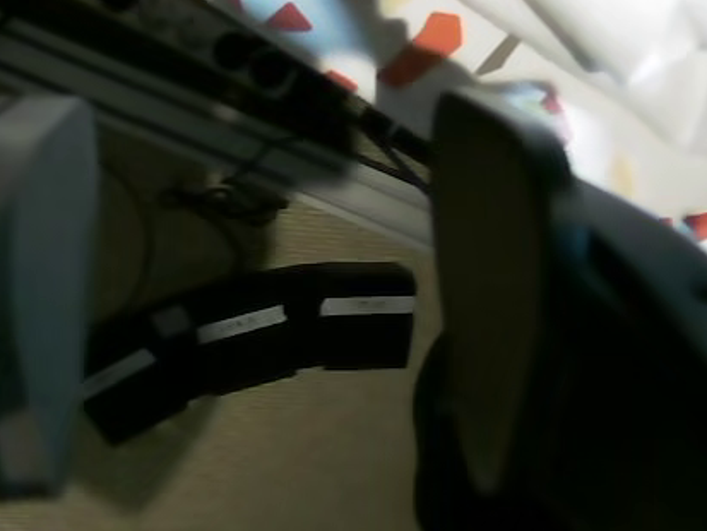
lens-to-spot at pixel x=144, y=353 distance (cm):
113
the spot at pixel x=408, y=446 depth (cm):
126
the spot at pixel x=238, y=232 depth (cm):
112
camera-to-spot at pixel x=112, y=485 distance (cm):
118
